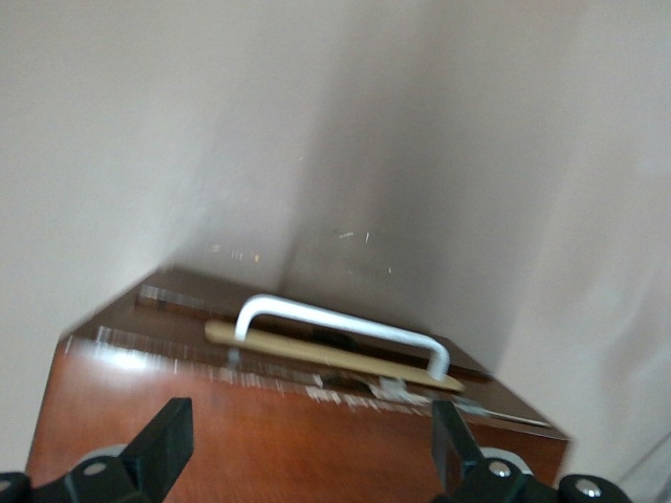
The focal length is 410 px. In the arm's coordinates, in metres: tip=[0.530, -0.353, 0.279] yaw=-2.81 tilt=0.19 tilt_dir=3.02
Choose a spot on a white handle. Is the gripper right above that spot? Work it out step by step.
White handle: pixel (259, 304)
Where the gripper would land: (292, 314)
Offset right in the image ~ -0.022 m
Offset up in the image ~ 0.009 m
Image right, in the arm's axes = (cos(yaw), sin(yaw)) = (cos(-2.81), sin(-2.81)) = (-0.946, -0.326)
Image up, in the arm's axes = (-sin(yaw), cos(yaw)) = (0.326, -0.946)
Move = offset right * image right + offset up * image up = -0.022 * (-0.946, -0.326) + 0.009 * (0.326, -0.946) = (0.024, -0.001) m
New position = tip + move = (0.530, -0.353) + (0.024, -0.001) = (0.554, -0.354) m
Length of the move = sqrt(0.024**2 + (-0.001)**2) = 0.024 m
Lined up (within 0.02 m)? 0.024 >= 0.02, so no
